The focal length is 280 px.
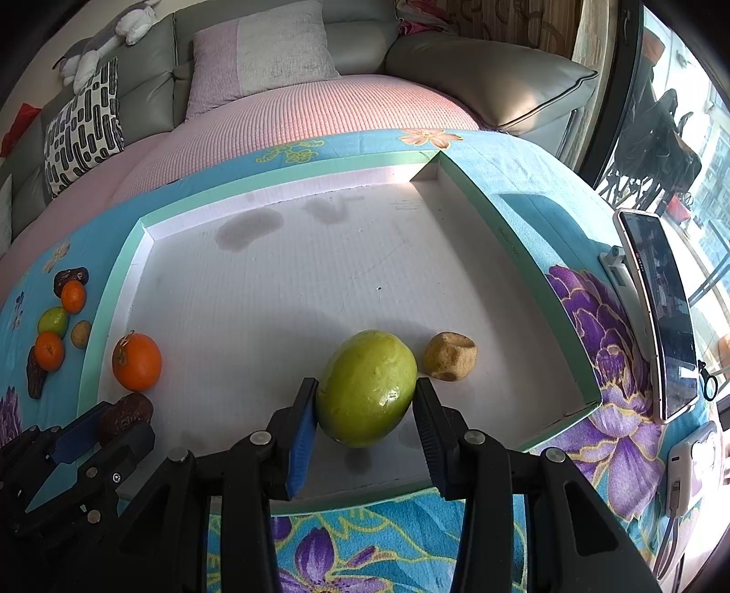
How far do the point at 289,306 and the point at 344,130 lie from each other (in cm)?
32.5

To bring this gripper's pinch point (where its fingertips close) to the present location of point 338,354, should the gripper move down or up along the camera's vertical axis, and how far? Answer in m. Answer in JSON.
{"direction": "up", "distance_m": 0.020}

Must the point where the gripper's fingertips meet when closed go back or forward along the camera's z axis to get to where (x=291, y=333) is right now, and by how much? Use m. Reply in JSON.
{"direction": "forward", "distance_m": 0.028}

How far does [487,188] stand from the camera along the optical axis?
0.753 ft

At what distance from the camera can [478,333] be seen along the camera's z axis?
0.499 feet

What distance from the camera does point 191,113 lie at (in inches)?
18.81

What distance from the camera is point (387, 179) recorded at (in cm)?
23.1

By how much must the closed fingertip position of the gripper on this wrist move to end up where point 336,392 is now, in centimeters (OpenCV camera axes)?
(-1.1, -0.7, -2.8)

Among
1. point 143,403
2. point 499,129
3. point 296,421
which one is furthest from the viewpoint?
point 499,129

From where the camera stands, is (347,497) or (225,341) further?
(225,341)

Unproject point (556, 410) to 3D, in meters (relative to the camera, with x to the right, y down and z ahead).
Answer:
(0.109, 0.054, 0.124)

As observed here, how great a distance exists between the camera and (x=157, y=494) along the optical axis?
49 mm

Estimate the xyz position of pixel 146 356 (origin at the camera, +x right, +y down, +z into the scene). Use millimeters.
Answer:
(-127, 25, 126)

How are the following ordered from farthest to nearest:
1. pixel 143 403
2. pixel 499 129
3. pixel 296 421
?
pixel 499 129, pixel 143 403, pixel 296 421

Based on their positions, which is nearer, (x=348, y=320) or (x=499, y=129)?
(x=348, y=320)

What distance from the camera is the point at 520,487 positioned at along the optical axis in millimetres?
64

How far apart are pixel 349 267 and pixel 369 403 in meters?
0.105

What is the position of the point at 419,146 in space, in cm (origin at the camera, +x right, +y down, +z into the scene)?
(6.5, -19.5, 28.0)

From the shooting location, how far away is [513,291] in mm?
163

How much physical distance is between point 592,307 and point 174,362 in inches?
11.35

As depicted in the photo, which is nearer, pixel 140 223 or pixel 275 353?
pixel 275 353

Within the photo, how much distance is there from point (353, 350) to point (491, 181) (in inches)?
9.27

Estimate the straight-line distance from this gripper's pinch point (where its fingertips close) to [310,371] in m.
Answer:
0.034

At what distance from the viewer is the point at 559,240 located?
7.44 inches

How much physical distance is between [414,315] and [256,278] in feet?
0.349

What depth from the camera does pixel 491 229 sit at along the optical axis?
17.8 cm

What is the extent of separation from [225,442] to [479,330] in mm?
154
